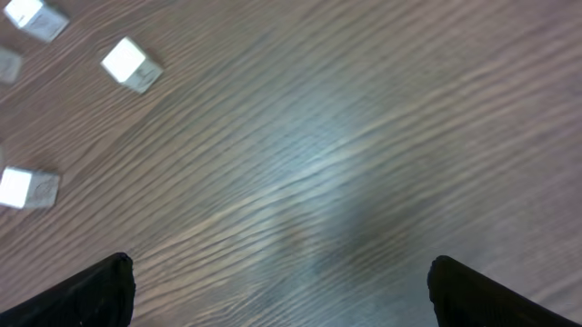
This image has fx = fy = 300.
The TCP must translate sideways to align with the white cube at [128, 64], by 5 inches to the left.
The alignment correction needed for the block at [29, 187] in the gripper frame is 9 inches to the left and 2 inches down.
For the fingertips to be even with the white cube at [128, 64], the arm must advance 8 inches.
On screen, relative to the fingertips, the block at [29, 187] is higher.
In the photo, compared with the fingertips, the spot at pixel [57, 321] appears lower.
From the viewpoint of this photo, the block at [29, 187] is 10 inches away.
